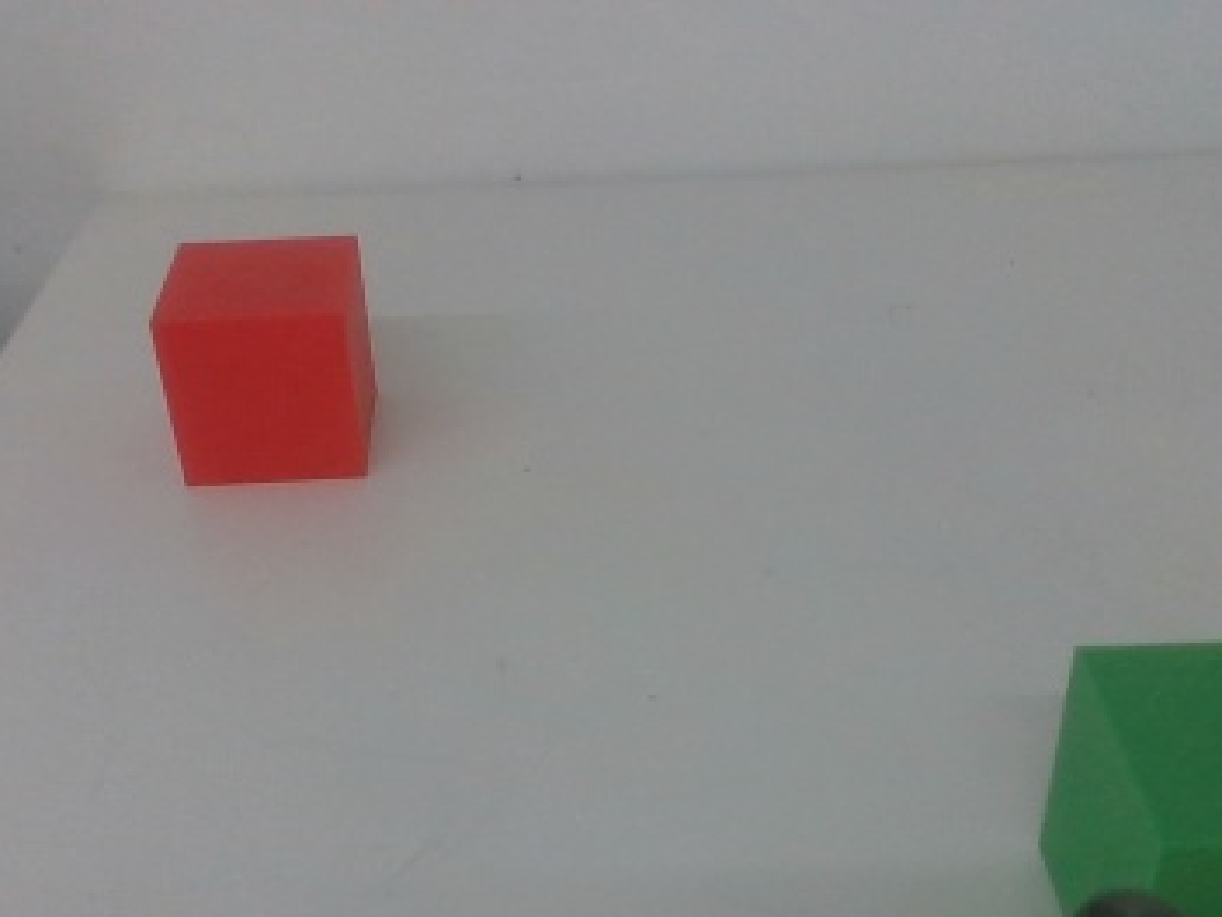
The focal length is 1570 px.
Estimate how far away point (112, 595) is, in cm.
40.1
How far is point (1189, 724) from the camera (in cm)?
26.1
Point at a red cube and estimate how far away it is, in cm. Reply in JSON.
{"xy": [258, 324], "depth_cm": 40.5}
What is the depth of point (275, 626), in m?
0.387
